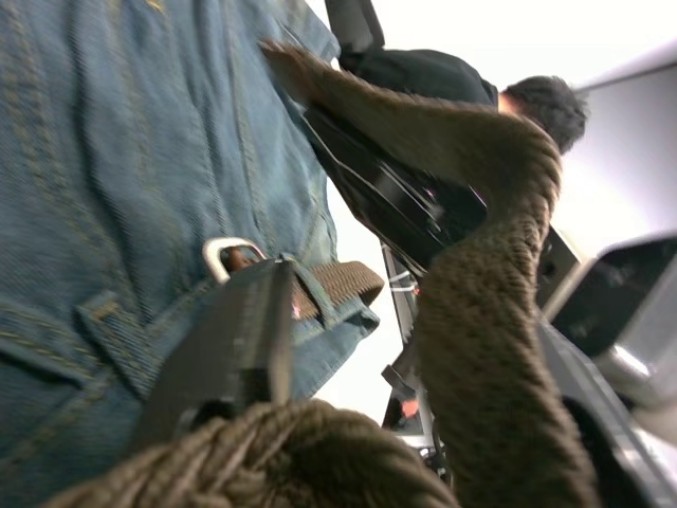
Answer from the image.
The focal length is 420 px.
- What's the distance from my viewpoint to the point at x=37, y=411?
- 101mm
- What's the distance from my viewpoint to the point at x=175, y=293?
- 150mm
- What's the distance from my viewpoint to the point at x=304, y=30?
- 378mm
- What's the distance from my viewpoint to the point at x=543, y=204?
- 71mm
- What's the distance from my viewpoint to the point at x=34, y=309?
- 107mm
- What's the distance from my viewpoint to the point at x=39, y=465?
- 100mm
